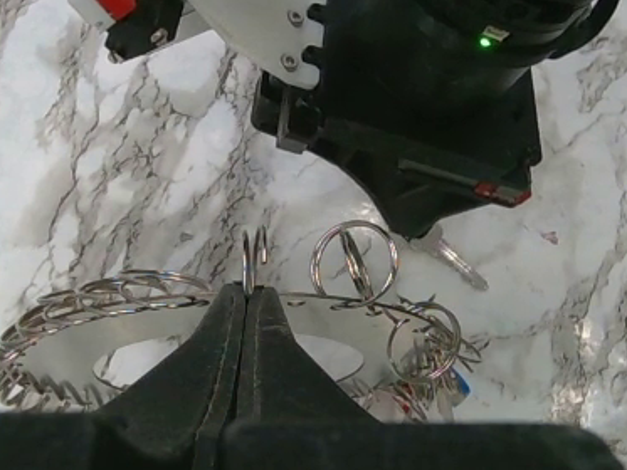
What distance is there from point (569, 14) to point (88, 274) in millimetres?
249

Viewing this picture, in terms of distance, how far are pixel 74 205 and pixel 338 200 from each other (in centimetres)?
14.0

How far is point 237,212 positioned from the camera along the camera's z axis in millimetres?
341

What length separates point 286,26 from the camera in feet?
0.682

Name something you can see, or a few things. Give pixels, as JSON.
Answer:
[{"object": "keyring", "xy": [98, 321]}]

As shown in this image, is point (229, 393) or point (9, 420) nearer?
point (9, 420)

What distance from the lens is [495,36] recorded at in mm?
180

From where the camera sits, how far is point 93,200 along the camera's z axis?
344 mm

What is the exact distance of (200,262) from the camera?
0.330m

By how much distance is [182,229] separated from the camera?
0.338 metres

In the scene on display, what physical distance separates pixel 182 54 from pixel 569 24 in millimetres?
254

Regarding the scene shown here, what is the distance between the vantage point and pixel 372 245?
13.12 inches

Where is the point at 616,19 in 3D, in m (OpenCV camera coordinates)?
(0.178, -0.127, 0.392)

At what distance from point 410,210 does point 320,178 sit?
2.84 inches

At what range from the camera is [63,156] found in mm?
356

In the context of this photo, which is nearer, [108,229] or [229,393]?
[229,393]

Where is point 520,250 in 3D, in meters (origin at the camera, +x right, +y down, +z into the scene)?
(0.102, 0.008, 0.332)

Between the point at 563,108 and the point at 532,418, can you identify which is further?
the point at 563,108
